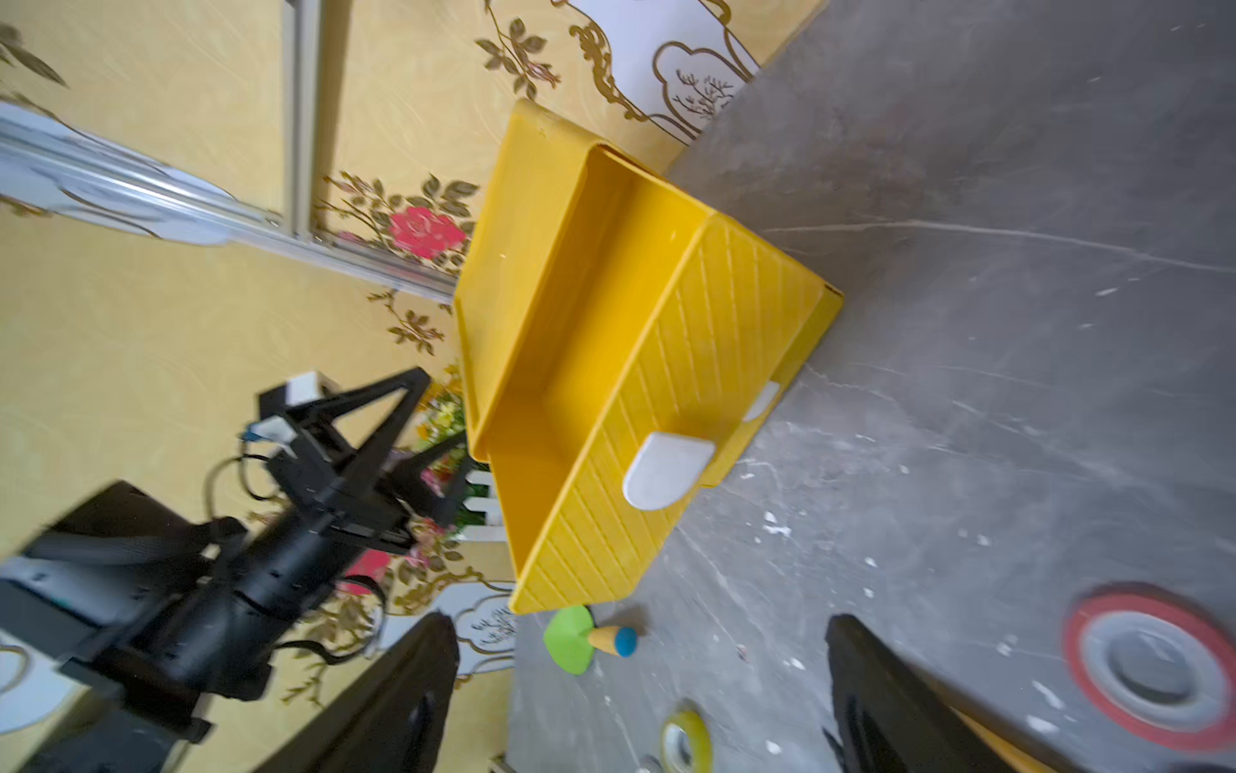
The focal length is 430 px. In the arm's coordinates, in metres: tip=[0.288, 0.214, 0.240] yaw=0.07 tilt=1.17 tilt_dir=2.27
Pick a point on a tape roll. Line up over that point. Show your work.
Tape roll: at (684, 734)
Where the gripper would land: (1007, 604)
Gap right in the picture ~ -0.247 m
Gap up in the picture ~ -0.105 m
Picture right, in the arm's axes = (cos(yaw), sin(yaw)) = (cos(0.07), sin(0.07)) = (0.998, 0.070)
Picture up, in the arm's axes = (-sin(yaw), cos(yaw)) = (-0.070, 0.998)
Move = gap right * picture right + gap up * picture up = -0.247 * (0.998, 0.070) + (-0.105) * (-0.070, 0.998) = (-0.239, -0.122) m
New position = tip + move = (0.288, 0.214) + (-0.239, -0.122) = (0.049, 0.092) m
Distance to move = sqrt((-0.239)**2 + (-0.122)**2) = 0.268 m
Lined up before moving (within 0.02 m)? 0.268 >= 0.02, so no
